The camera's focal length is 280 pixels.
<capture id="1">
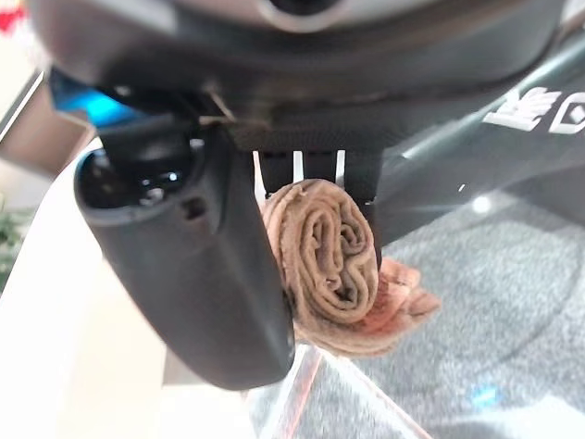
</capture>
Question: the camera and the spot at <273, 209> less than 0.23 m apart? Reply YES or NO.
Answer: YES

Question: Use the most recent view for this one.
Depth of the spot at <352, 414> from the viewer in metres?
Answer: 0.473 m

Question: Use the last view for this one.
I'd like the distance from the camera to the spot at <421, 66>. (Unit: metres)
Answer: 0.048 m

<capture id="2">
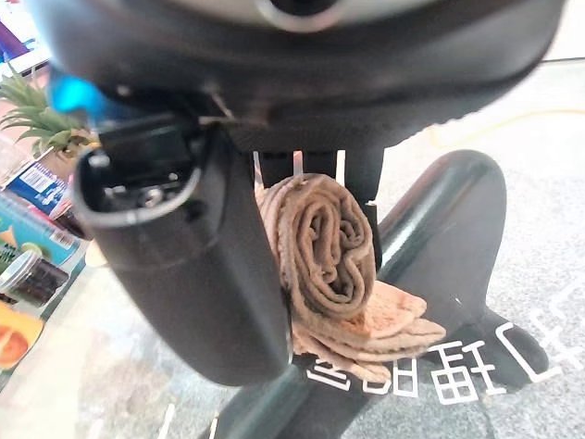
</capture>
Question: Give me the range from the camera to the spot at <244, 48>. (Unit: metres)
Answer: 0.048 m

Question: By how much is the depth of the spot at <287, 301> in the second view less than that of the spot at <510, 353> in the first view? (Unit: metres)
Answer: 0.331 m

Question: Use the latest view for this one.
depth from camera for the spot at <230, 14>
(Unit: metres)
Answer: 0.045 m

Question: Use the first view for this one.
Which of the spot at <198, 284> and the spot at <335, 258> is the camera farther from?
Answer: the spot at <335, 258>

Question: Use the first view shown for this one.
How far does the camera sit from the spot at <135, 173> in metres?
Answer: 0.062 m

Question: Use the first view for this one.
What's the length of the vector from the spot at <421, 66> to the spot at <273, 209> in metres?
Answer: 0.059 m

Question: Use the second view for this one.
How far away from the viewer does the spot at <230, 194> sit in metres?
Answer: 0.067 m

